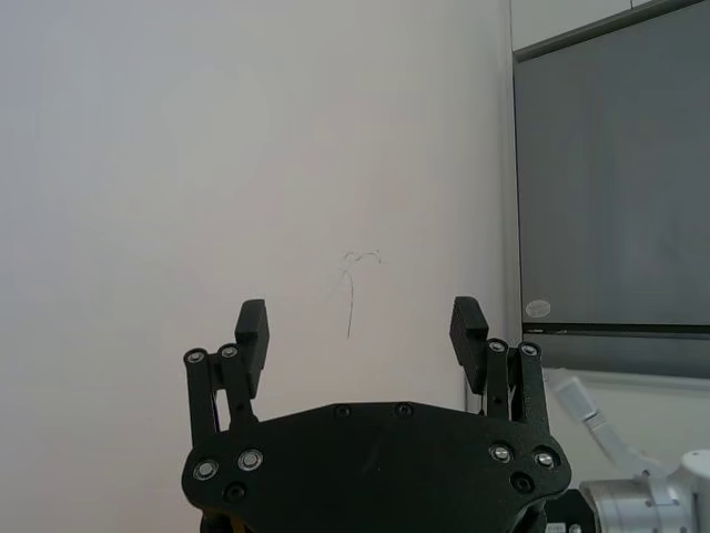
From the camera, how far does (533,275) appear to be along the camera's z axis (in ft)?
3.993

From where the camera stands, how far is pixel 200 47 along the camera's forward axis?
50.6cm

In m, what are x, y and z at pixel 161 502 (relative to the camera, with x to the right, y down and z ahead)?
(-0.201, 0.239, 0.449)

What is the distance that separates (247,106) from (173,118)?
112 millimetres

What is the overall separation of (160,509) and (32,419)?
0.530 ft

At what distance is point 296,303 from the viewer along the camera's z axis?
2.041 feet

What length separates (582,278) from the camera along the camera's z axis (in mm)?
1144

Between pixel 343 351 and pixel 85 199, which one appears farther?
pixel 343 351

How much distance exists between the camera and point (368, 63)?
781 millimetres

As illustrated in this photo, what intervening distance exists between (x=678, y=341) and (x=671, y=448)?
0.308 metres

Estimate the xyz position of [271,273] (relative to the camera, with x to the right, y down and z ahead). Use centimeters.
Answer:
(-11.3, 0.3, 58.7)

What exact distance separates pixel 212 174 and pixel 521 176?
100.0 cm

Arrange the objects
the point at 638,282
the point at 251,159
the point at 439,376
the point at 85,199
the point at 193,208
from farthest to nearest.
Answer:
the point at 638,282 > the point at 439,376 > the point at 251,159 > the point at 193,208 > the point at 85,199

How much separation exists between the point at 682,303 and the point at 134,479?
3.802 ft

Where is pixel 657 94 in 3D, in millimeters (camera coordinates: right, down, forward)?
(744, -435, 1067)

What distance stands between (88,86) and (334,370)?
478 millimetres

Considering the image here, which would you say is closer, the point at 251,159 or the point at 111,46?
the point at 111,46

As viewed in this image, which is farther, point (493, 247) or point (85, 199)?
point (493, 247)

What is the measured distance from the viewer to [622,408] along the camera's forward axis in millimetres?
866

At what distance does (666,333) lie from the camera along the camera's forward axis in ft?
3.381

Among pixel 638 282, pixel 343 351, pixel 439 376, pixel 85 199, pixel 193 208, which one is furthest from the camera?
pixel 638 282

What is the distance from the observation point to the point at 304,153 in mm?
646

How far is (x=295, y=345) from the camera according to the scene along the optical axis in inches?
24.30
